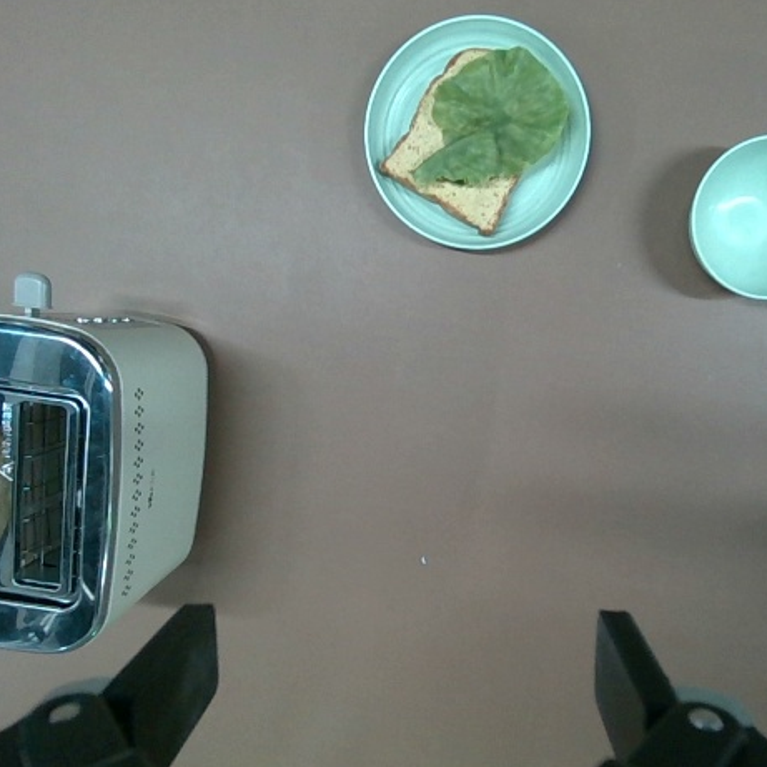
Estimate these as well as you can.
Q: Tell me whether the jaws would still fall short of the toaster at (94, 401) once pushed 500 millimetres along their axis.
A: no
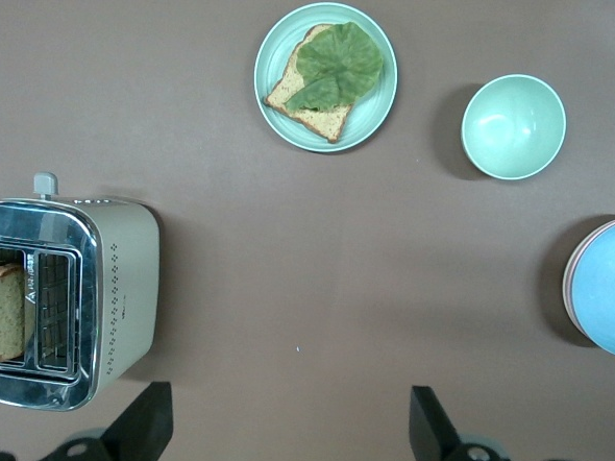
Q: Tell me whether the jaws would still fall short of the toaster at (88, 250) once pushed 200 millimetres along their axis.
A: yes
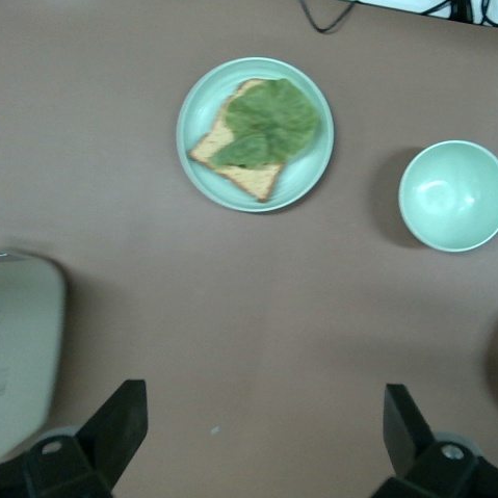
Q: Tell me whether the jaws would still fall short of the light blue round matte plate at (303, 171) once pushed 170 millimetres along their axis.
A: yes
